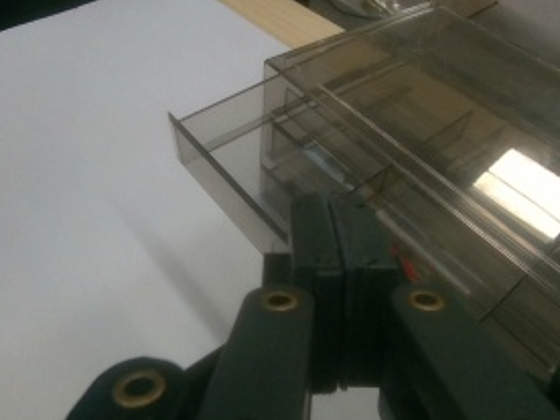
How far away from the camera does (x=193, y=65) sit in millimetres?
390

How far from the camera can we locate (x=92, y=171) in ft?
1.012

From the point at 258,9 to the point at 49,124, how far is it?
0.268 m

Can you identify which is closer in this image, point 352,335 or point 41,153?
point 352,335

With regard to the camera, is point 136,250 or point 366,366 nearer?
point 366,366

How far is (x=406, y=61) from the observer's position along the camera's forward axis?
24.3 centimetres

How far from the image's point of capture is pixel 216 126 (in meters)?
0.213

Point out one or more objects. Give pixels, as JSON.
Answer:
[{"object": "drawer box", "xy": [504, 159]}]

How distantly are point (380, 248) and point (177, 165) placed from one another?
253 mm

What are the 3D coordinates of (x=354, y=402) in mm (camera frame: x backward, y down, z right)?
(-225, 98, 38)

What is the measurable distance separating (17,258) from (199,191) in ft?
0.383

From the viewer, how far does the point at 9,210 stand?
285 millimetres

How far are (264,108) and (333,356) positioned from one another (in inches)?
6.70

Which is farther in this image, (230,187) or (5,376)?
(5,376)

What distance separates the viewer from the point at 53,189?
11.68 inches

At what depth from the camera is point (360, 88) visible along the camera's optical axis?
0.764 feet

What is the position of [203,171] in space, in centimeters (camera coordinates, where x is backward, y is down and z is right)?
(-19.4, -1.7, -3.3)

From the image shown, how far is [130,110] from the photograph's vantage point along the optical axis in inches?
13.75
